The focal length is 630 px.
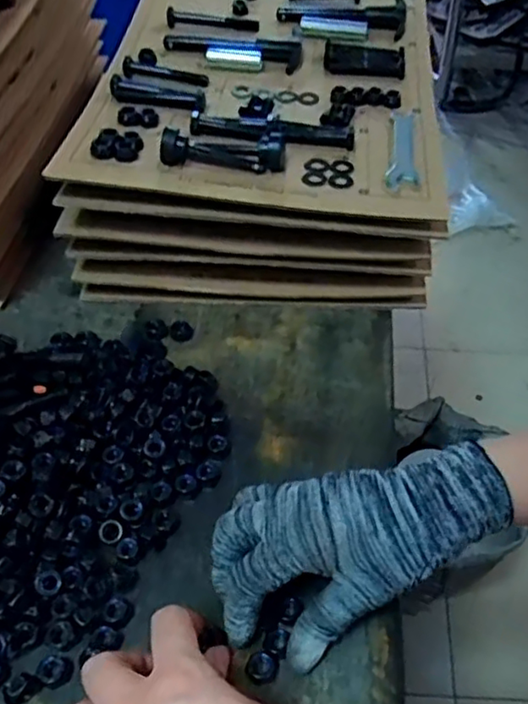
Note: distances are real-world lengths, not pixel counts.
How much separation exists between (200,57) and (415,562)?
0.511 meters

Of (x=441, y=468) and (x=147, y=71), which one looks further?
(x=147, y=71)

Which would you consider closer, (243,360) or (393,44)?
(243,360)

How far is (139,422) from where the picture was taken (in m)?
0.439

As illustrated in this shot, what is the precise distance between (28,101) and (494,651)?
1.032m

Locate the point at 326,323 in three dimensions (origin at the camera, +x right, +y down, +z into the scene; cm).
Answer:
(5.5, -2.2, 54.0)

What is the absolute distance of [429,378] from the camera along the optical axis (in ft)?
4.820

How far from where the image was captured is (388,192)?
48.9 centimetres

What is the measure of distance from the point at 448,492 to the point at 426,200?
25.7 centimetres

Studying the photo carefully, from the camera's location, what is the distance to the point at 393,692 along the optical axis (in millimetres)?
328

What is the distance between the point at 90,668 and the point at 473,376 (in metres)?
1.337

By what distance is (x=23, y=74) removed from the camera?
0.613 meters

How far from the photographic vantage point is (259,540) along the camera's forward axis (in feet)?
1.111

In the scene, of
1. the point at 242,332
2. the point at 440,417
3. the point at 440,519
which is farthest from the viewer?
the point at 440,417

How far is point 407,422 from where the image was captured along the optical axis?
98.3 cm

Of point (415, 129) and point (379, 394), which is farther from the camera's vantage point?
point (415, 129)

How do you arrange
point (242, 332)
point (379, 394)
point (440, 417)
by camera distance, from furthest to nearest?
point (440, 417) > point (242, 332) > point (379, 394)

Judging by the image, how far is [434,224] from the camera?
18.86 inches

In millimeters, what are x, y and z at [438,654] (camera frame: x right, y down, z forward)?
(300, 520, 1008)

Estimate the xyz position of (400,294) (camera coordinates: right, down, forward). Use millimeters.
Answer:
(119, -47, 538)

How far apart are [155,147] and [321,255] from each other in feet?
0.499

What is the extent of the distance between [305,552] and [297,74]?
46.6cm

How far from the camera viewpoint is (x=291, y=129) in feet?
1.748
